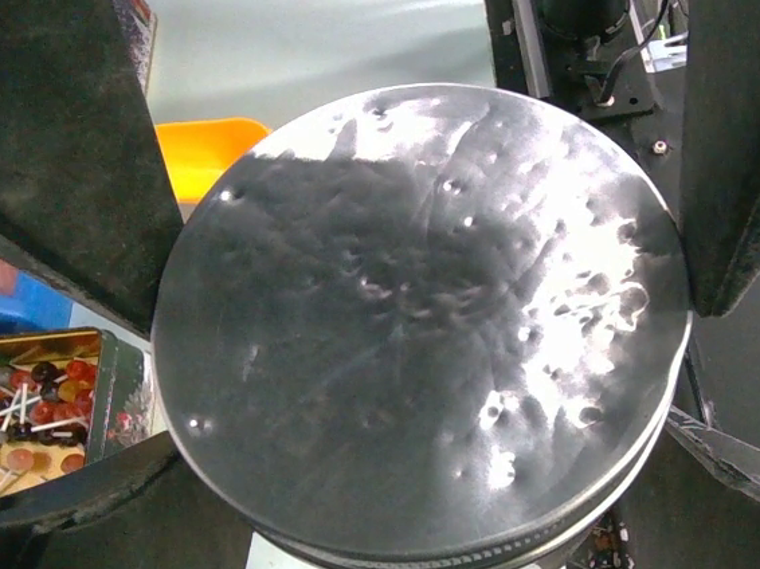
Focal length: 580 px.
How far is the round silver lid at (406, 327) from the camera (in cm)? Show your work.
True size ≈ 7.9 cm
Edge pixels: (156, 374), (685, 276)
Size in the image = √((685 - 156)² + (374 - 276)²) = 538 px
Depth = focal length × true size / size in the image = 580 × 7.9 / 538 = 8.5 cm
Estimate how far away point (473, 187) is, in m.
0.095
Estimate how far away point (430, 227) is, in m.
0.091
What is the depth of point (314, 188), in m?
0.097
